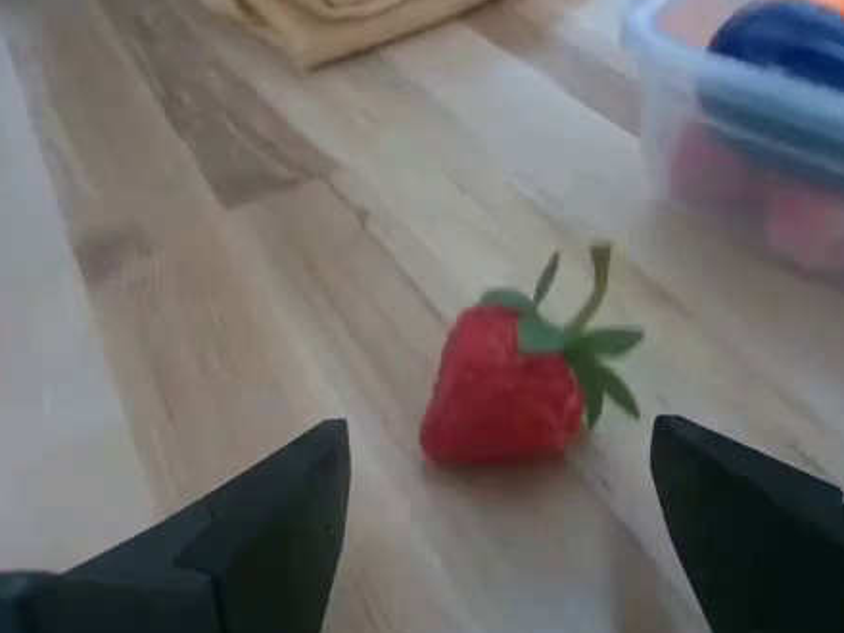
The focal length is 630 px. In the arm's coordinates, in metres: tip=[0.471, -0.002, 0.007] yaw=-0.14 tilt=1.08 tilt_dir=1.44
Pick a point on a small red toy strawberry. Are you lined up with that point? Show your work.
Small red toy strawberry: pixel (503, 384)
Where the gripper would land if lowered straight down: (494, 502)
Gap right in the picture: about 0.000 m
Gap up in the picture: about 0.012 m
Picture right, in the arm's axes = (cos(yaw), sin(yaw)) = (cos(-0.14), sin(-0.14)) = (0.990, -0.140)
Picture up, in the arm's axes = (-sin(yaw), cos(yaw)) = (0.140, 0.990)
Move = gap right * picture right + gap up * picture up = 0.000 * (0.990, -0.140) + 0.012 * (0.140, 0.990) = (0.002, 0.012) m
Goal = tip + move = (0.471, -0.002) + (0.002, 0.012) = (0.473, 0.010) m
Length of the move = sqrt(0.002^2 + 0.012^2) = 0.012 m
Lined up (within 0.02 m)? 0.012 < 0.02, so yes
